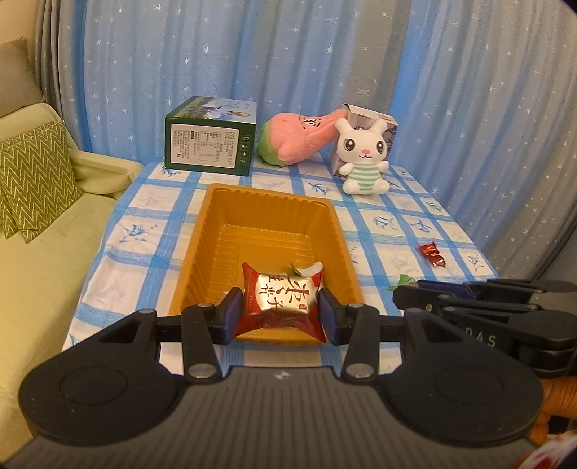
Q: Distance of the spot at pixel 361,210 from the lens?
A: roughly 23.0 in
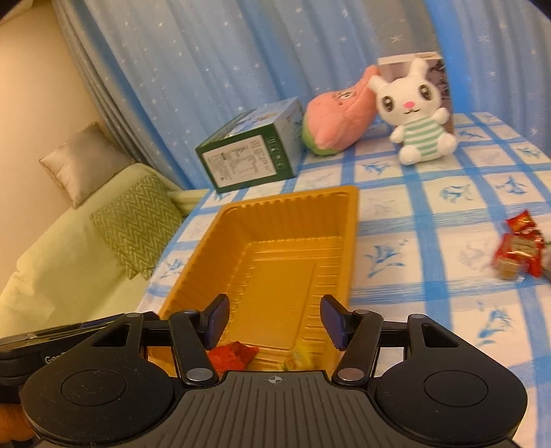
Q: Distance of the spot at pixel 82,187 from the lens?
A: roughly 40.3 in
